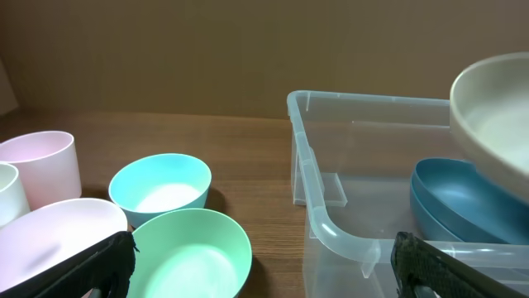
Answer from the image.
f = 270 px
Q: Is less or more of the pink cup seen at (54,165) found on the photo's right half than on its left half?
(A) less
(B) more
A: A
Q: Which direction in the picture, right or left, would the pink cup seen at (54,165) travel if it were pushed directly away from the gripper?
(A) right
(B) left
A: B
